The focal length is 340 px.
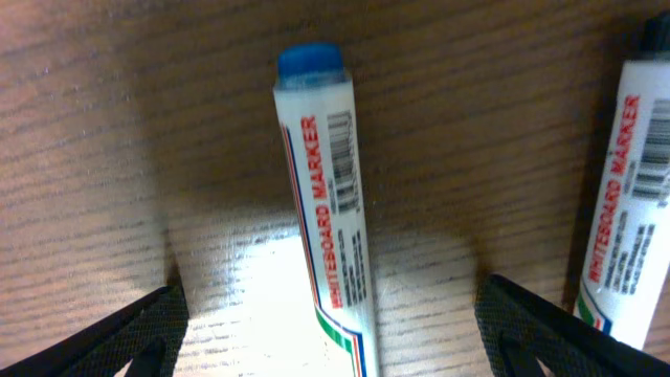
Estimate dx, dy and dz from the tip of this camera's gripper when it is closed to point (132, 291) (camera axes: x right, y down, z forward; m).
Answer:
(-0.057, -0.005, 0.002)

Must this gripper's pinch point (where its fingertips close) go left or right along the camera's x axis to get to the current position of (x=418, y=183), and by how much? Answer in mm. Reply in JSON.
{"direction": "right", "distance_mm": 22}

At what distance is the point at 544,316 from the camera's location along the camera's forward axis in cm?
6.8

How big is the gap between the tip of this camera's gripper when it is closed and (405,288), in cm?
2.2

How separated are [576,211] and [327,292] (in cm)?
6.7

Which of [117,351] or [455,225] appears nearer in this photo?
[117,351]

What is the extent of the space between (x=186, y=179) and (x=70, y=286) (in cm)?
5.1

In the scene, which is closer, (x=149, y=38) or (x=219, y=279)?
(x=149, y=38)

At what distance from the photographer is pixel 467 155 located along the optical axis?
3.22 inches

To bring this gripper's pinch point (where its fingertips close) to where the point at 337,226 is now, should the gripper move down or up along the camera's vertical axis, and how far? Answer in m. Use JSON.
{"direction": "up", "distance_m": 0.027}

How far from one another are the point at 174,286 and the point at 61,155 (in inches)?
1.69

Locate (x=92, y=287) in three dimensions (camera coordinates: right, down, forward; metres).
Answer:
(-0.069, 0.029, 0.097)

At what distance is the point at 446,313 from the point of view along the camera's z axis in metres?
0.10

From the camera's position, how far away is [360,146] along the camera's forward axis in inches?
3.20

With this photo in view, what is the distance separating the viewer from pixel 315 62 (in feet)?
0.21

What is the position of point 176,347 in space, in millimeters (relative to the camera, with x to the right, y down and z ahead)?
(-35, 36, 77)

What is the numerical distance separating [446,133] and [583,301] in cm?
5.7

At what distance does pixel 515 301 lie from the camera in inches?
2.96

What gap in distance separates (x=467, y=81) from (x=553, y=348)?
0.184 ft

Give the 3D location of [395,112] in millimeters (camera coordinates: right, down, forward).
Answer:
(15, -17, 78)

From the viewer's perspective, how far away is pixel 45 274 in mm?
96

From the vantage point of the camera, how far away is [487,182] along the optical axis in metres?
0.08

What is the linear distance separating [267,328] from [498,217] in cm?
7.2

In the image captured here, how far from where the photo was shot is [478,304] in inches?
3.61

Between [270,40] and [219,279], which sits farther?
[219,279]
